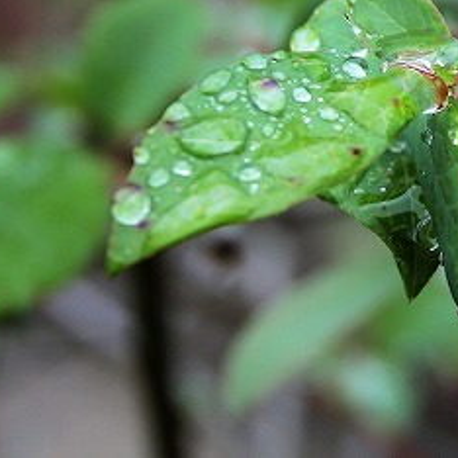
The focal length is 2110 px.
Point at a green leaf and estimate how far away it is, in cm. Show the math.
Location: (257, 147)
Opposite edges: (116, 214), (413, 73)
Apparent span = √((413 - 116)² + (214 - 73)²) = 329 px
Actual span ≈ 2.8 cm
Distance from the camera = focal length × actual span / apparent span = 2110 × 2.8 / 329 = 18.0 cm
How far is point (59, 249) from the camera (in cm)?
30.6
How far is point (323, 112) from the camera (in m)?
0.181
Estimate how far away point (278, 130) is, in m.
0.179
